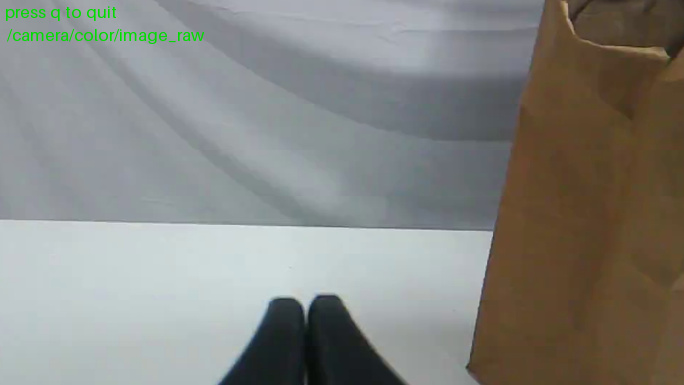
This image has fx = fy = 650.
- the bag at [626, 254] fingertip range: 26.0 cm
